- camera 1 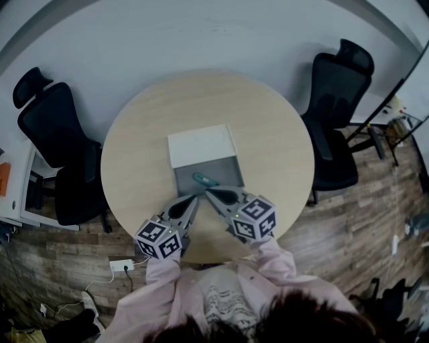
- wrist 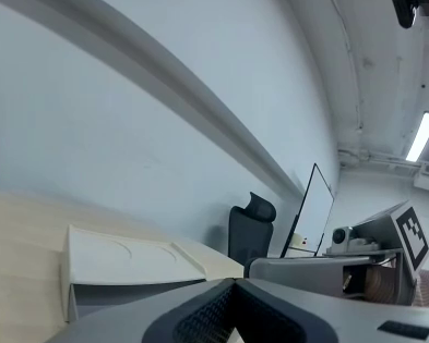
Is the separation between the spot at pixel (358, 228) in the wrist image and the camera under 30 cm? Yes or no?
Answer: Yes.
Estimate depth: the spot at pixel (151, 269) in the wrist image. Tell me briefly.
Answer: The depth is 24.3 cm.
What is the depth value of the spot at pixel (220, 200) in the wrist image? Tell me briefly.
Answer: About 114.5 cm.
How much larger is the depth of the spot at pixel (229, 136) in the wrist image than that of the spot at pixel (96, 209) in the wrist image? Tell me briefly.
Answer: Estimated 50.2 cm.
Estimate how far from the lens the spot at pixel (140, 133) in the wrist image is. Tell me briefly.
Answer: Looks like 77.1 cm.
